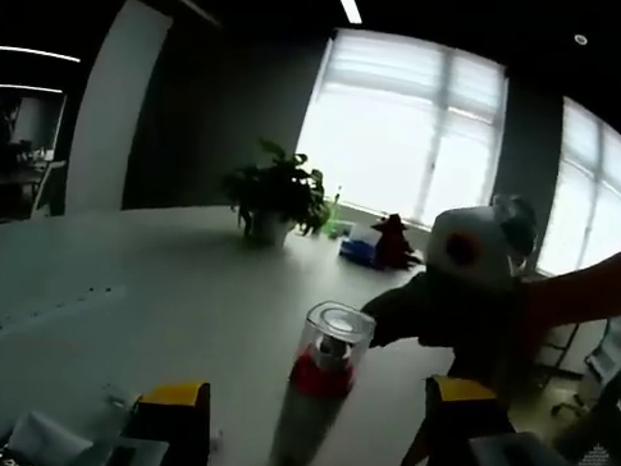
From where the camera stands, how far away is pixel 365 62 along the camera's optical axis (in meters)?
2.23

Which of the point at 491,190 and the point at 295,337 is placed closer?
the point at 295,337

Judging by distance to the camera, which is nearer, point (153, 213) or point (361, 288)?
point (361, 288)

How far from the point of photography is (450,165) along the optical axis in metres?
2.08

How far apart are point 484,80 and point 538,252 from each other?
165.9 cm

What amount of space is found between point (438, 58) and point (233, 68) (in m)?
2.14

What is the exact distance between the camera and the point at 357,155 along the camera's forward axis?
2.35 m

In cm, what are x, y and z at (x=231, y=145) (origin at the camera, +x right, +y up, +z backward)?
(-82.1, 91.9, -263.3)

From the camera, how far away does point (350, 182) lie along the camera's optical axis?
2394mm

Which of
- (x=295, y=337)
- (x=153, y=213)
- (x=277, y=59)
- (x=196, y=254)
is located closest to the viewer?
(x=295, y=337)

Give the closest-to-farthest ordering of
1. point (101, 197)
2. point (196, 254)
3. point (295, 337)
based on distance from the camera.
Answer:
1. point (295, 337)
2. point (196, 254)
3. point (101, 197)

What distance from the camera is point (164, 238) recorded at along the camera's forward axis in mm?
712

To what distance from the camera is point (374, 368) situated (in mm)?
366

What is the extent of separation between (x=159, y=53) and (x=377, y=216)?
2.84 m

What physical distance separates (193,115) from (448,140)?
2.69 m

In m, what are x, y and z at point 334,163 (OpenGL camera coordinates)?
(0.219, 0.642, -2.424)

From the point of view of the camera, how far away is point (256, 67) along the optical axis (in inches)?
97.85

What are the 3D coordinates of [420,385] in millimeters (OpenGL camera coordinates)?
(165, -226, -334)

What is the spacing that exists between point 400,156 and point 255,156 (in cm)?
136.7

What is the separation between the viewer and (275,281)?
24.56 inches

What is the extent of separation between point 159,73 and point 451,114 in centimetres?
330.9

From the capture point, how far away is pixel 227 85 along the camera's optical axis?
2.60 meters

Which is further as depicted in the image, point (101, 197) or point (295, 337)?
point (101, 197)
